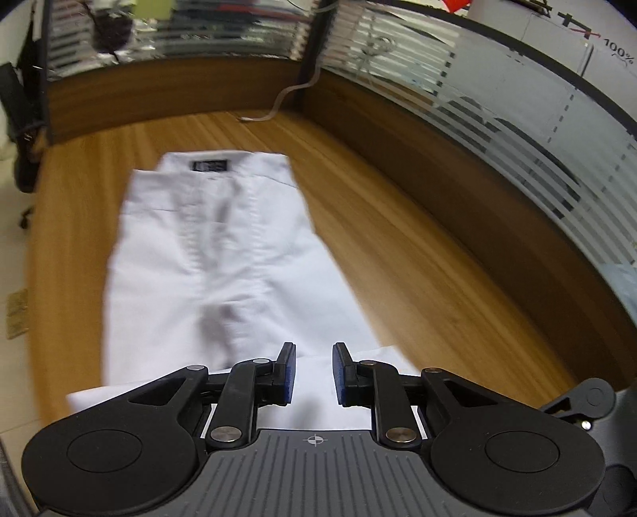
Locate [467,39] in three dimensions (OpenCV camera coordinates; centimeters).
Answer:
(22.8, -35.2, 30.7)

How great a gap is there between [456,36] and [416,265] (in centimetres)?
37.4

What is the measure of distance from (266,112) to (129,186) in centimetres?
39.0

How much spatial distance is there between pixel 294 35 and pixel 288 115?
198 millimetres

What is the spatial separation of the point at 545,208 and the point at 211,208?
41.3cm

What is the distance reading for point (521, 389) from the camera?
27.8cm

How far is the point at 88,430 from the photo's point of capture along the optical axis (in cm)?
4.6

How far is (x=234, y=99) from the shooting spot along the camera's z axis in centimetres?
54.8

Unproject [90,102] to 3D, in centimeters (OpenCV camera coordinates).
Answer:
(-43.5, -32.1, 37.2)

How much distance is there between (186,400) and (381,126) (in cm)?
54.7

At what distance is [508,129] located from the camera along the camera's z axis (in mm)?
320

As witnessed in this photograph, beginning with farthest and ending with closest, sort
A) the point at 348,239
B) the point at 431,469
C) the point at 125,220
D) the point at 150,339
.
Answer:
the point at 348,239 > the point at 125,220 > the point at 150,339 > the point at 431,469

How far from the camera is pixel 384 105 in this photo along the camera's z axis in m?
0.481

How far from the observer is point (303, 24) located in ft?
1.600

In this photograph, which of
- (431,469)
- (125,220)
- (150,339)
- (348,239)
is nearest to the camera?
(431,469)

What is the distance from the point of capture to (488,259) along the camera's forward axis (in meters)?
0.388

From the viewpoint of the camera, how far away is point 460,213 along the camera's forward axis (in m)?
0.413

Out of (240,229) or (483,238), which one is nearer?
(240,229)

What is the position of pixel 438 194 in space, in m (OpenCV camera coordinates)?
(0.192, -0.121, 0.439)

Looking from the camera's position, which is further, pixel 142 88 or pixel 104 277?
pixel 142 88

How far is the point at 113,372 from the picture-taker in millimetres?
171

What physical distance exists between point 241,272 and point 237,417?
0.191 meters

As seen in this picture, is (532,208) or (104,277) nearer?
(104,277)
